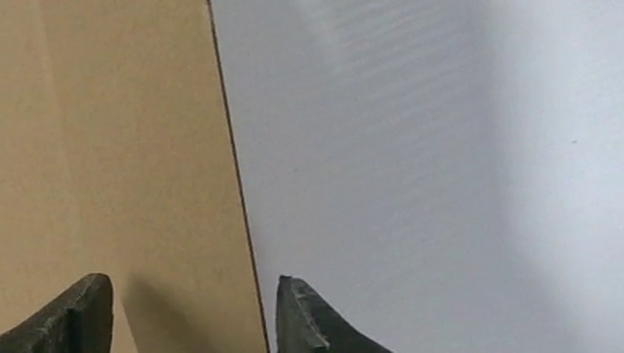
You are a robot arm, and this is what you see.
Q: Can you tell how far the spot at pixel x=520, y=14 is from the camera?
A: ~243 millimeters
Q: Estimate the distance that separates the spot at pixel x=33, y=143 and the spot at pixel x=177, y=313.
A: ~63 millimeters
Q: Which object, the spot at pixel x=607, y=212 or the spot at pixel x=0, y=65, has more distance to the camera?
A: the spot at pixel x=607, y=212
Q: distance from camera to the spot at pixel x=177, y=313?
A: ~151 millimeters
